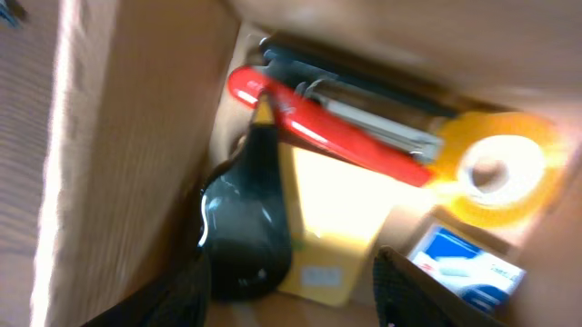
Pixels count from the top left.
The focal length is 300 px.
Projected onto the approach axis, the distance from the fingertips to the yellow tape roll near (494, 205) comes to 0.050m.
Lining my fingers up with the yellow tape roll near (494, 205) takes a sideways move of 0.101m to the right.
